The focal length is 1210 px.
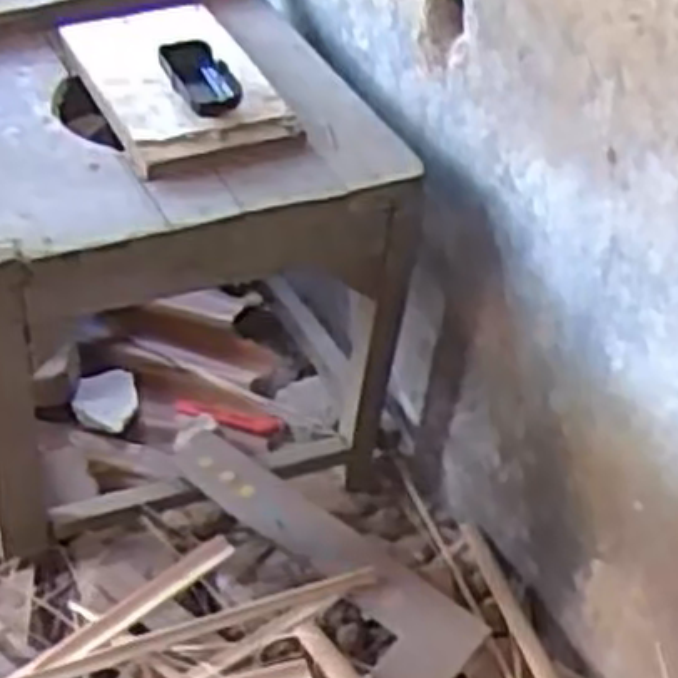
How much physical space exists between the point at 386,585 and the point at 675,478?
329 millimetres

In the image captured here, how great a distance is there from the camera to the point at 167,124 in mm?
1100

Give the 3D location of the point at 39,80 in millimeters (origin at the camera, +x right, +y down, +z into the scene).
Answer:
(-298, -256, 1196)

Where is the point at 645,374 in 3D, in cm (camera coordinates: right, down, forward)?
(24.9, 3.0, 100.8)

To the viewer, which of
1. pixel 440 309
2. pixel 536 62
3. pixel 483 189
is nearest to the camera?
pixel 536 62

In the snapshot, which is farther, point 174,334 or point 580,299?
point 174,334

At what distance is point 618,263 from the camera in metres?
1.00

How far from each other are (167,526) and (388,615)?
276 millimetres

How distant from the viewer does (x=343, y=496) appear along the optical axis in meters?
1.43

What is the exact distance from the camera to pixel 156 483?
1.31 metres

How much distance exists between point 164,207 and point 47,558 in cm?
44.0

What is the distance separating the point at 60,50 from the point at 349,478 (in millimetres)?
577

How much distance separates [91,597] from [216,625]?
0.464ft

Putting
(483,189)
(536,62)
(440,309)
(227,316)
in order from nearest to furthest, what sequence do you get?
(536,62) → (483,189) → (440,309) → (227,316)

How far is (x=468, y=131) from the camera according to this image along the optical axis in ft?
3.69

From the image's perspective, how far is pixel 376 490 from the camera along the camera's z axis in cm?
142.3

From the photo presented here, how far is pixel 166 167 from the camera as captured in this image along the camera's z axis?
1088 mm

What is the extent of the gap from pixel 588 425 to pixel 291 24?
0.54 metres

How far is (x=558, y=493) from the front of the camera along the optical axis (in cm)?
118.0

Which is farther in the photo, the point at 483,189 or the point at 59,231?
the point at 483,189

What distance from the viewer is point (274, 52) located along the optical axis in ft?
4.07

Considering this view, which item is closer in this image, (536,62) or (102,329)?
(536,62)

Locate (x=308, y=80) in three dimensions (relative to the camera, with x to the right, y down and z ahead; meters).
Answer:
(-0.031, -0.256, 1.216)
